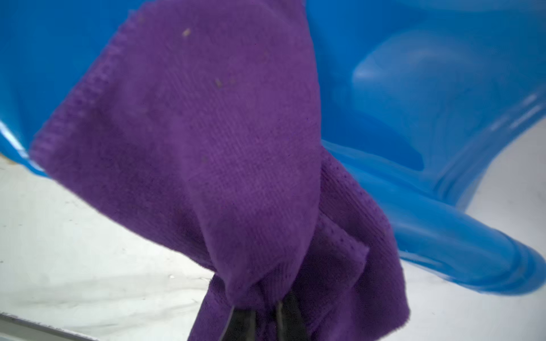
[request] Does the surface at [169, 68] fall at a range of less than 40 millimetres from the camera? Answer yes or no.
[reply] no
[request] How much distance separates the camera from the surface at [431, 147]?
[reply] around 110 millimetres
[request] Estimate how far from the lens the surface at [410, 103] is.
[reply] around 104 millimetres
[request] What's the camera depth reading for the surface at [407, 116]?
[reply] around 106 millimetres
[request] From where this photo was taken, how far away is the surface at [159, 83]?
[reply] around 61 millimetres
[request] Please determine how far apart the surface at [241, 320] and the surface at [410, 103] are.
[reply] around 125 millimetres
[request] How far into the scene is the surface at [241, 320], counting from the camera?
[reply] around 62 millimetres
